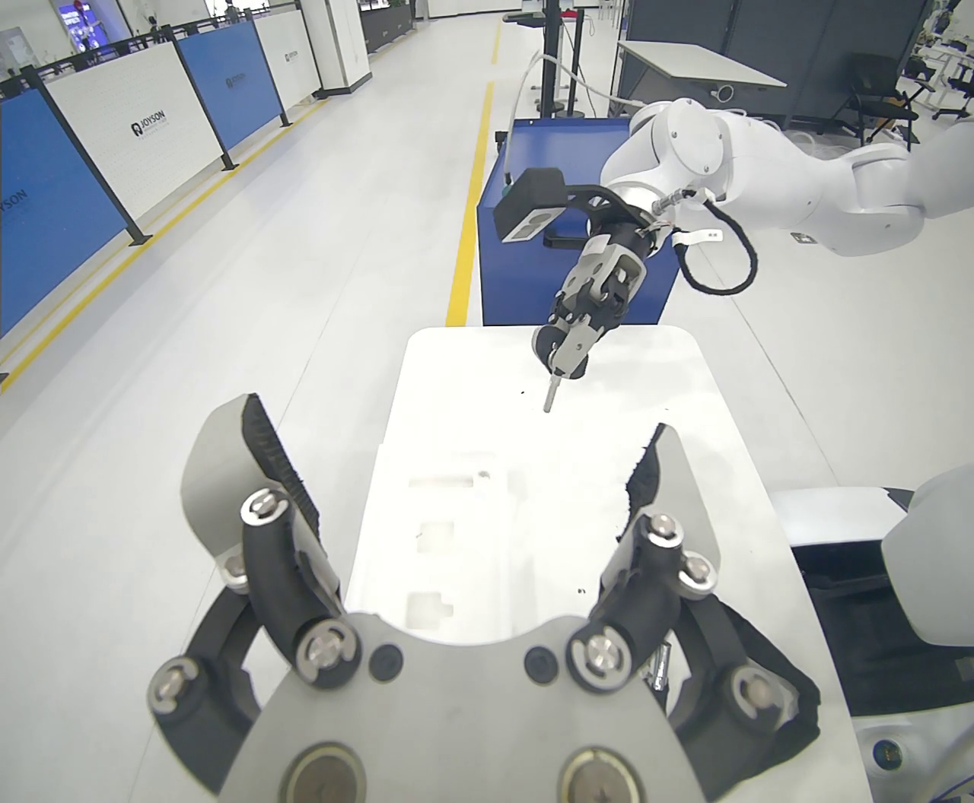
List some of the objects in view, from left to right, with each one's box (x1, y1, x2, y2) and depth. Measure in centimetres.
- white partition panel: [48, 43, 221, 217], 251.9 cm
- blue partition panel: [178, 22, 283, 148], 328.9 cm
- white partition panel: [255, 11, 322, 110], 399.2 cm
- white folding table: [345, 325, 871, 803], 50.0 cm
- blue partition panel: [477, 119, 679, 325], 79.3 cm
- white folding table: [618, 41, 787, 111], 179.2 cm

